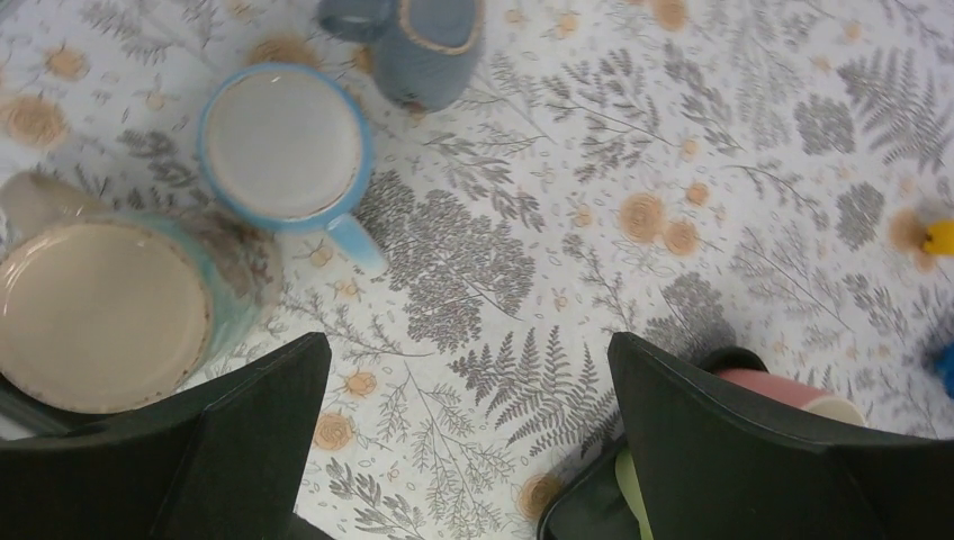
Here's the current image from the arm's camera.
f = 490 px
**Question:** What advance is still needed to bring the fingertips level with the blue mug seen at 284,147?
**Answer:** 0.113 metres

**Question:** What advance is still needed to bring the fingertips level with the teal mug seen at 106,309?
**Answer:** 0.020 metres

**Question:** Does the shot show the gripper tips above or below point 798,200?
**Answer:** Below

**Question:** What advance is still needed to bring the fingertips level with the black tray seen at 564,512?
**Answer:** 0.023 metres

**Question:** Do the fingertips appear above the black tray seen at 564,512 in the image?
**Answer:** Yes

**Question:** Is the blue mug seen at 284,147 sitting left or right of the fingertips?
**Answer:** Left

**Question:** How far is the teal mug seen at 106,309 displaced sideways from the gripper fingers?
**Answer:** Left by 0.133 metres

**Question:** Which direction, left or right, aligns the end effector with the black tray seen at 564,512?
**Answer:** Right

